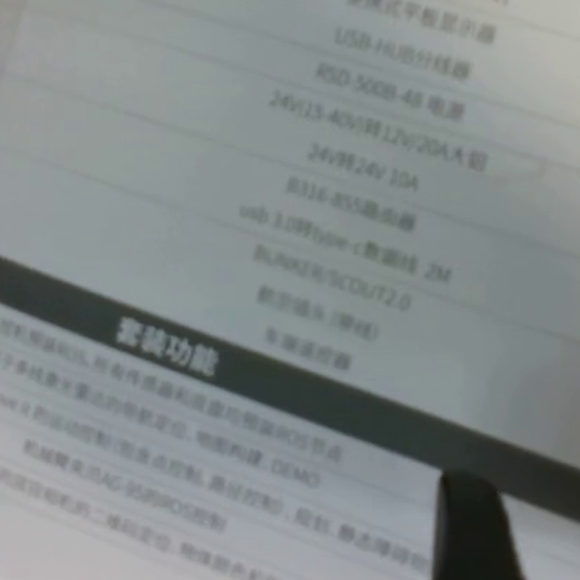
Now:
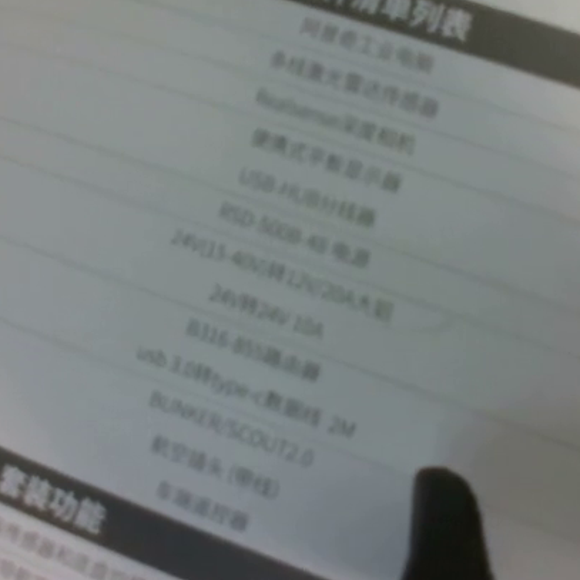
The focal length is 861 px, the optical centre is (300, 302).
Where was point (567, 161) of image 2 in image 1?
out of view
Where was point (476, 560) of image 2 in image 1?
on the gripper
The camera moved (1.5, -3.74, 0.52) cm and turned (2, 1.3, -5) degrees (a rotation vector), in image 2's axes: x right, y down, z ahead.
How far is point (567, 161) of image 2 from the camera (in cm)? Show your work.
In image 1: out of view, so can't triangulate
Depth: about 13.9 cm
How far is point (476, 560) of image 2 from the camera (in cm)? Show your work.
In image 1: it moves with the camera, so can't triangulate
Depth: about 9.2 cm
